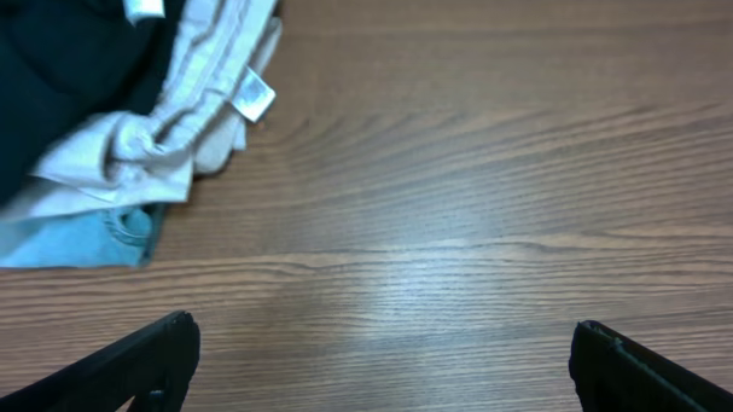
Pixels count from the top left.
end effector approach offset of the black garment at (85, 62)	7.5 inches
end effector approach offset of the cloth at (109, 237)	6.2 inches
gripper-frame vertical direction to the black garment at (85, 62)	Up
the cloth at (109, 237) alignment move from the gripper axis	Left 7.6 inches, down 2.8 inches
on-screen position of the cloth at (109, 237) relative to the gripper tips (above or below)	Above
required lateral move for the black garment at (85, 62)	Left
